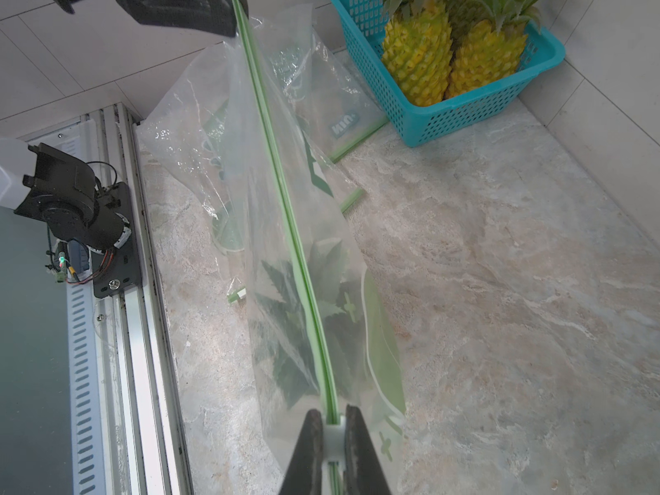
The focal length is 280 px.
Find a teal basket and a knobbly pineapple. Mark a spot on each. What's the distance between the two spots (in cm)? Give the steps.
Teal basket: pixel (421, 124), depth ≈ 43.7 cm
Knobbly pineapple: pixel (490, 50), depth ≈ 40.9 cm
Offset across the image ≈ 12.8 cm
Depth offset = 43.7 - 40.9 = 2.8 cm
Straight-line distance = √(offset across the image² + depth offset²) = √(12.8² + 2.8²) = 13.1 cm
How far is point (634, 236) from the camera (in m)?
0.424
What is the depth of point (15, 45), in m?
0.485
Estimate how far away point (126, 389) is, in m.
0.394
